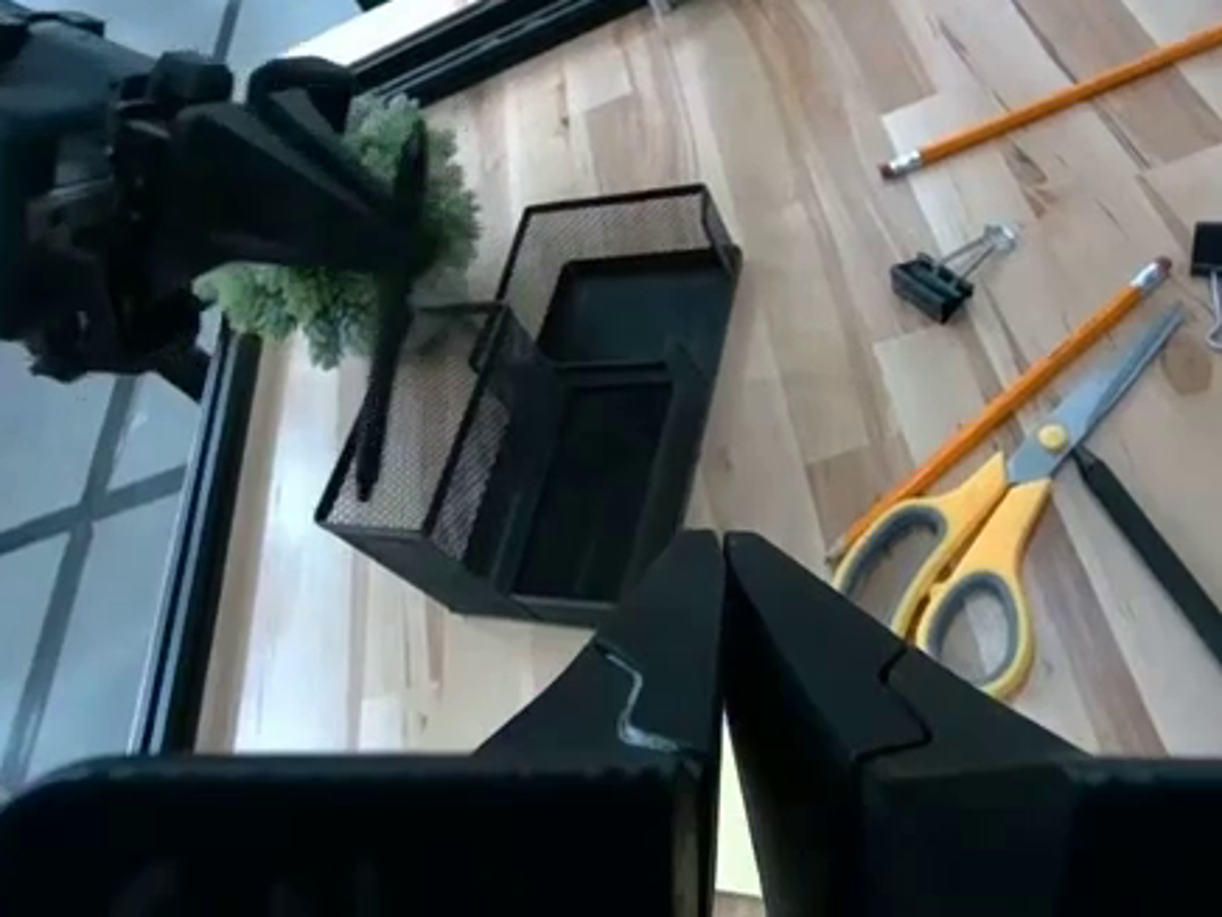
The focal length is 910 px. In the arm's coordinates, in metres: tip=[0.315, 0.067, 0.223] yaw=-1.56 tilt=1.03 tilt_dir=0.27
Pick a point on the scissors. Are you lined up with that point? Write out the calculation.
Scissors: at (943, 548)
Going straight down, the gripper lands at: (984, 884)
Gap right in the image ≈ 0.009 m, ignoring height (the point only appears left of the landing spot because of the viewpoint)
Gap up in the image ≈ 0.112 m
Image right, in the arm's axes = (cos(yaw), sin(yaw)) = (cos(-1.56), sin(-1.56)) = (0.011, -1.000)
Image up, in the arm's axes = (-sin(yaw), cos(yaw)) = (1.000, 0.011)
Move = gap right · image right + gap up · image up = 0.009 · (0.011, -1.000) + 0.112 · (1.000, 0.011) = (0.112, -0.008) m
Goal = tip + move = (0.315, 0.067) + (0.112, -0.008) = (0.427, 0.059) m
Length of the move = √(0.112² + (-0.008)²) = 0.112 m
Lined up (within 0.02 m)? 0.112 ≥ 0.02, so no
